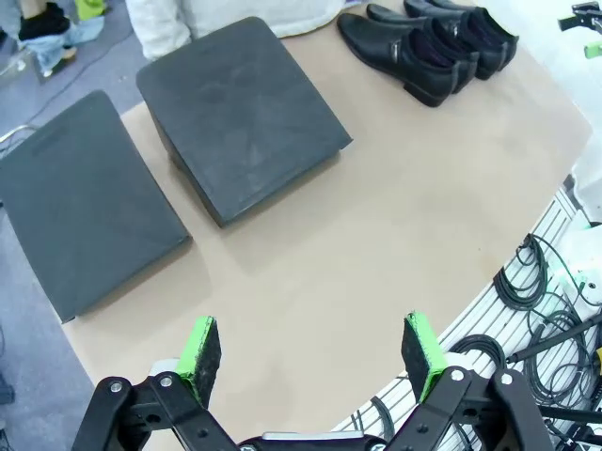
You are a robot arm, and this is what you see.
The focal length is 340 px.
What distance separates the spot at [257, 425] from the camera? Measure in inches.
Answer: Approximately 15.9 in.
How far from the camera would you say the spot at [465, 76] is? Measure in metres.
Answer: The spot at [465, 76] sits about 0.545 m away.
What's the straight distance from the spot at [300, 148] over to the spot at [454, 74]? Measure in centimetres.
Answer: Best guess: 32.2 cm.
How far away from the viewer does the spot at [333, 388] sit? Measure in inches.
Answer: Maybe 16.8 in.
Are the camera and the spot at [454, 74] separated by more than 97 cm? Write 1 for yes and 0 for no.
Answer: 0
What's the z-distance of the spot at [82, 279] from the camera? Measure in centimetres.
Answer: I'd say 36.7 cm.
